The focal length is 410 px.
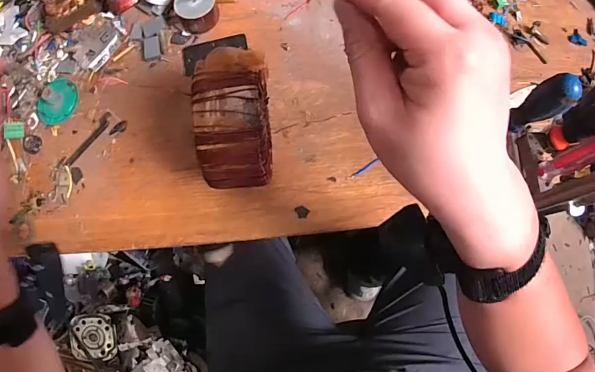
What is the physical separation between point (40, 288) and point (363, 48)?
0.988 ft

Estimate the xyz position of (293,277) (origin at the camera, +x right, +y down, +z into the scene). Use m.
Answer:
(-0.005, 0.151, 0.662)

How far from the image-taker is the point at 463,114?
0.503 feet

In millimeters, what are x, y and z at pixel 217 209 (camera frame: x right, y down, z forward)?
(-90, 26, 451)

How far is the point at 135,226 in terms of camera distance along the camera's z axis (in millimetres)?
447

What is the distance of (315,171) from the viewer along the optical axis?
45.5cm

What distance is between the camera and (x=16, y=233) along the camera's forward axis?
45.1cm

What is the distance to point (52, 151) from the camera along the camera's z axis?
46.8cm

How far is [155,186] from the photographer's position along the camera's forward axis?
45.8 cm

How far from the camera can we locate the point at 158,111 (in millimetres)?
474

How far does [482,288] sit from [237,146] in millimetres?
227

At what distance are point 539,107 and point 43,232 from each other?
0.577 m

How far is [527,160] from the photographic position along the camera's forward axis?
35.8 centimetres

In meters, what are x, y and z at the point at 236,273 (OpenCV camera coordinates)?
(-0.099, 0.143, 0.649)

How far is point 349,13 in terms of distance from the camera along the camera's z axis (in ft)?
0.587

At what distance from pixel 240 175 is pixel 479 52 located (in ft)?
0.847
